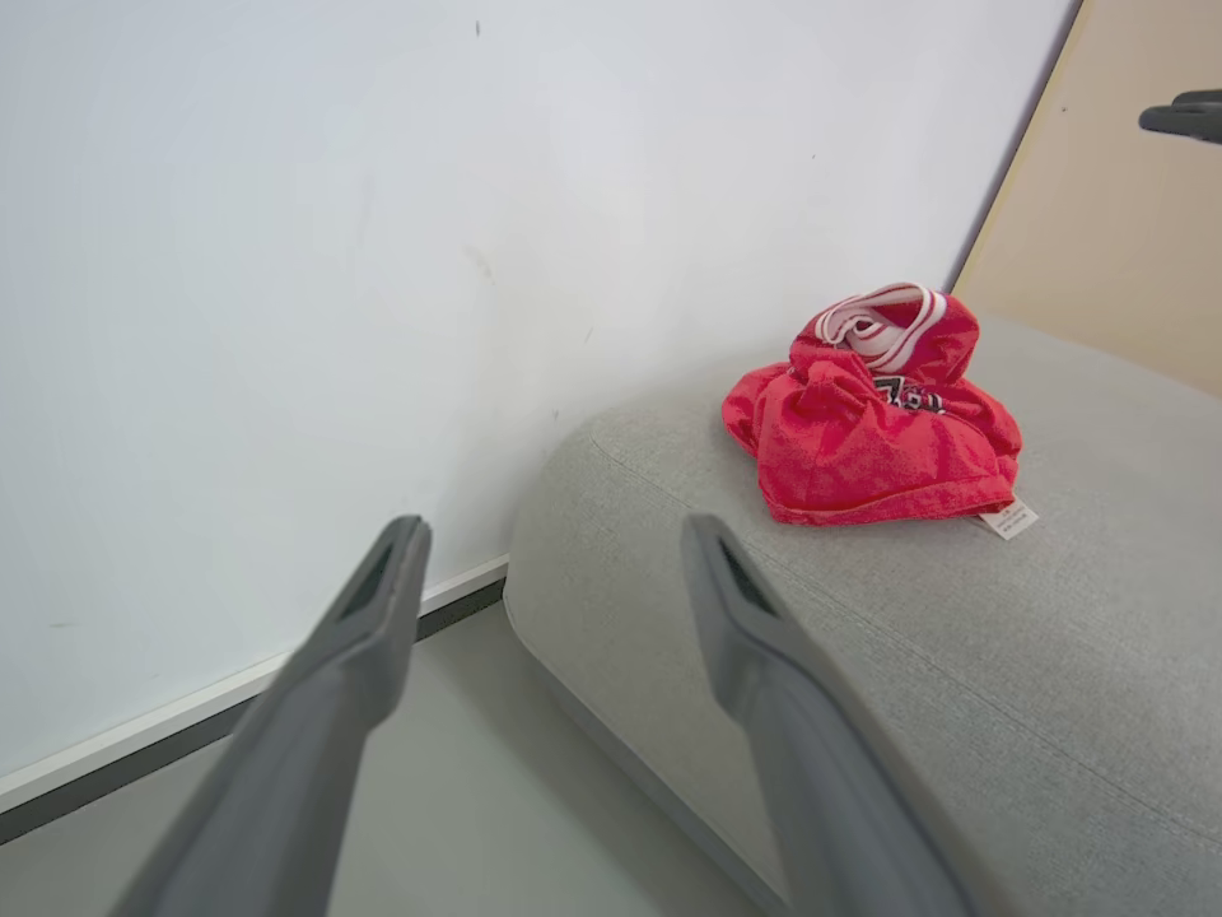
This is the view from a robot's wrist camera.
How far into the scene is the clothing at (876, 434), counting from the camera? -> Roughly 39.8cm.
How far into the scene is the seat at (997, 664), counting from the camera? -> Roughly 35.0cm.
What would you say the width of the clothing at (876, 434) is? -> Roughly 15.9cm.
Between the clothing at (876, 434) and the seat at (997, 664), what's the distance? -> Roughly 15.1cm.
